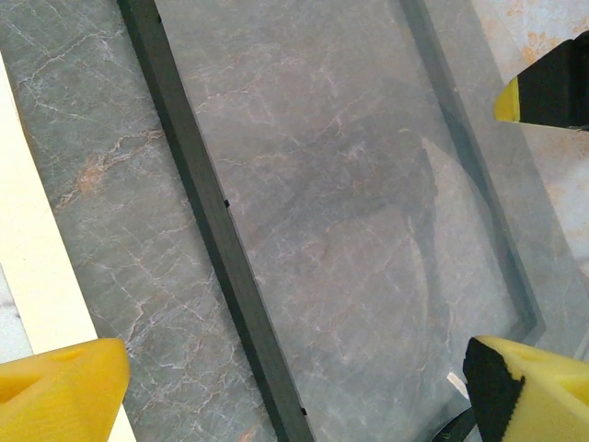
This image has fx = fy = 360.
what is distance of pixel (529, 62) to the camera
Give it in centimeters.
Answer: Around 54.4cm.
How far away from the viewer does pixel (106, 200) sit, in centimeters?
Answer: Around 19.2cm.
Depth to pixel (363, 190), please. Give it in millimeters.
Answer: Around 304mm.
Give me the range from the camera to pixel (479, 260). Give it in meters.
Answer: Around 0.382m.
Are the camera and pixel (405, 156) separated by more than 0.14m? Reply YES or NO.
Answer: YES.
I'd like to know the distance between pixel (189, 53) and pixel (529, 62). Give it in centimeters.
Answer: Around 54.5cm.
